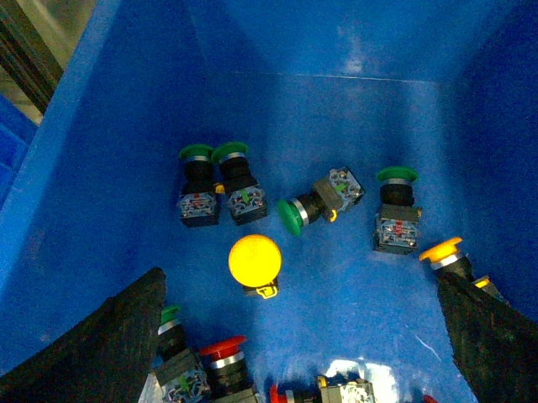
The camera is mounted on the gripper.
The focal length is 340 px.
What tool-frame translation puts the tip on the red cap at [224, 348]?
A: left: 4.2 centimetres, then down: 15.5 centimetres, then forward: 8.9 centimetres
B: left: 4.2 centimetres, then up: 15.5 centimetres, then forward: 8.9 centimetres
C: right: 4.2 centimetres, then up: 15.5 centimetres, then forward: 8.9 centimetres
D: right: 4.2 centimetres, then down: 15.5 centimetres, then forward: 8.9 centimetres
A
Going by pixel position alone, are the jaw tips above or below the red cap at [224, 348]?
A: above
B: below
A
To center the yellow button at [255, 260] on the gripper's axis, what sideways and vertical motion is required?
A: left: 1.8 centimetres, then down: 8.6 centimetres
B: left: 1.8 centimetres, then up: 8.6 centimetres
A
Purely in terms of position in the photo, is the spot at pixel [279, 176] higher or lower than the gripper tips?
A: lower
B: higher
B
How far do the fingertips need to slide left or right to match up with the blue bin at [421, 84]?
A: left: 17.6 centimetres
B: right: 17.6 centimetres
B
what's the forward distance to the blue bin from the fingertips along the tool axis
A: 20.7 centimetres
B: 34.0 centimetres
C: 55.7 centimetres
B
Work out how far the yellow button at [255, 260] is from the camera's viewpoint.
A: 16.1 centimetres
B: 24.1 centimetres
B
